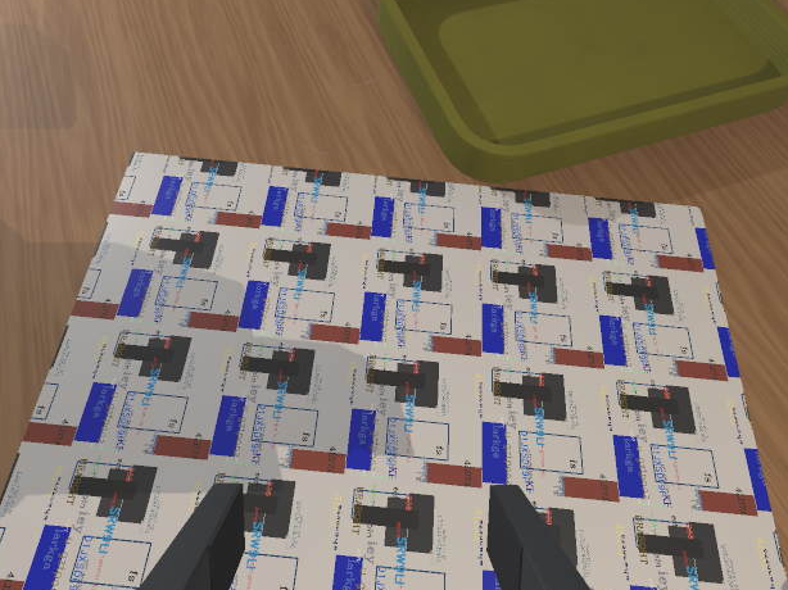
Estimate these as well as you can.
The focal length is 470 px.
**To point the jaws dead-on at the tray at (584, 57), how much should they move horizontally and vertically in the tool frame? Use a full sentence.**
Getting the TCP in line with the tray takes 131mm to the right and 187mm up.

**To point the jaws dead-on at the sheet of paper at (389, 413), how much should they move horizontally and vertically in the tool frame? Use a full sentence.**
Getting the TCP in line with the sheet of paper takes 9mm to the right and 7mm up.

**To point the jaws dead-on at the surface at (602, 216), how much should they move horizontally and vertically in the tool frame? Use a full sentence.**
Getting the TCP in line with the surface at (602, 216) takes 120mm to the right and 91mm up.

**To point the jaws dead-on at the surface at (392, 69), how much should they move horizontally and vertically in the tool frame? Use a full sentence.**
Getting the TCP in line with the surface at (392, 69) takes 15mm to the right and 177mm up.

**Robot, how far forward along the approach axis is the sheet of paper from your fingertips? Use a full sentence.**
Depth-wise, along the approach, the sheet of paper lies in front of the fingers by 61mm.

**how much to nudge the hand left or right for the surface at (3, 464)
Use a full sentence.**
With respect to the gripper tips, the lateral displacement of the surface at (3, 464) is 141mm to the left.

**Approach-axis distance from fingertips to the tray, please. Use a full sentence.**
In the pointing direction, the distance still to close between the jaws and the tray is 177mm.

